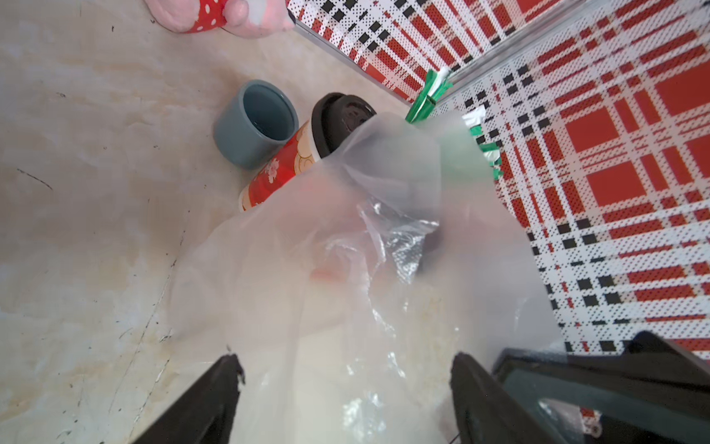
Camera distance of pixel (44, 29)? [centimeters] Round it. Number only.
23
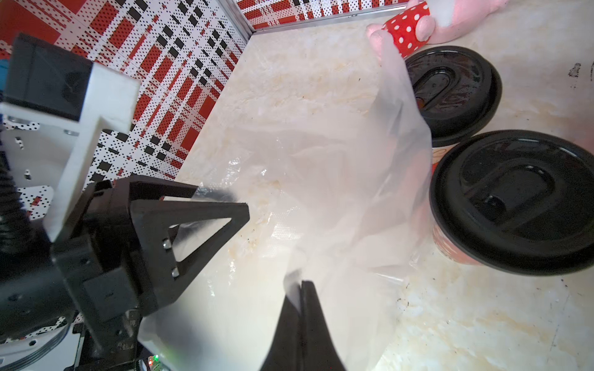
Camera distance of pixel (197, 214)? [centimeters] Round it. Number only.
15
